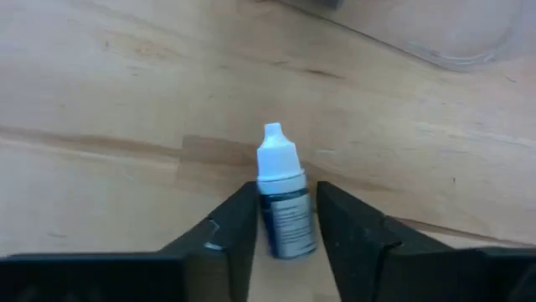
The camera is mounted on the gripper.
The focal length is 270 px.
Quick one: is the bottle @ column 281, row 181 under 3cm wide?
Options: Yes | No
Yes
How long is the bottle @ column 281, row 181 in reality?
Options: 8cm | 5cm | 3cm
5cm
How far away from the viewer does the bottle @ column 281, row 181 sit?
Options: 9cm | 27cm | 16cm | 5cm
9cm
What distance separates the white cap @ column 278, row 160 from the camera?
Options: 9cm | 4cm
9cm
